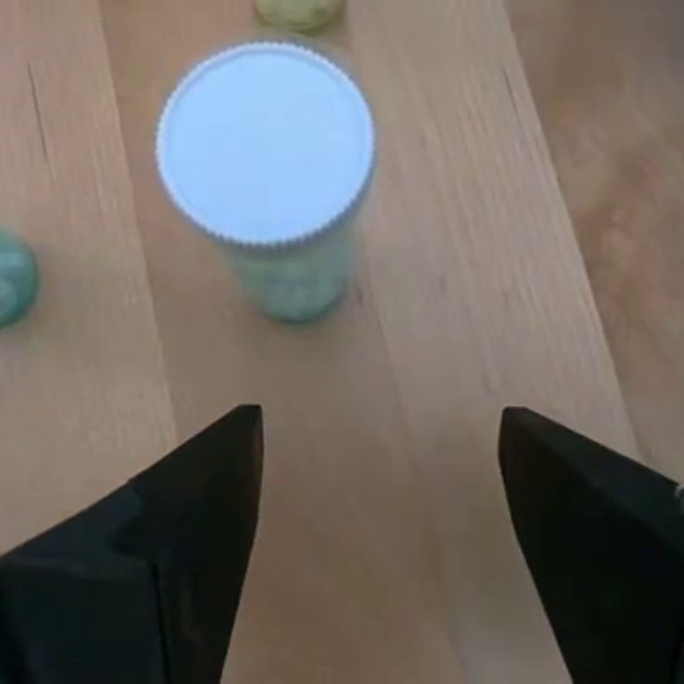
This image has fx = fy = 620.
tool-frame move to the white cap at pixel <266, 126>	18 millimeters left; 54 millimeters up; 18 millimeters back
